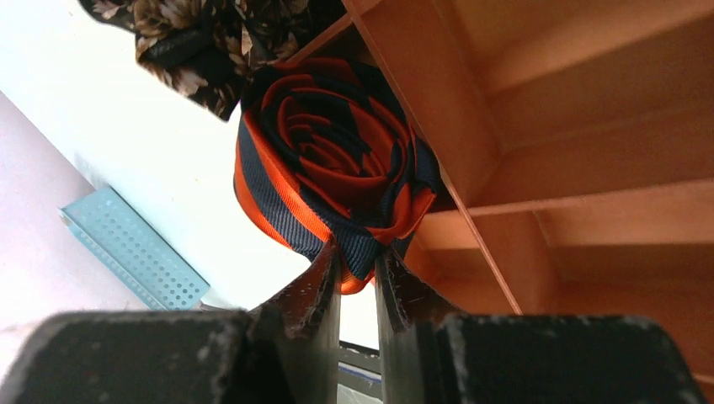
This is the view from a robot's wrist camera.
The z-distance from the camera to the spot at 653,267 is 16.3 centimetres.
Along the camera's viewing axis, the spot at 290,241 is 13.6 centimetres out.
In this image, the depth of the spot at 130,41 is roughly 30.2 centimetres.
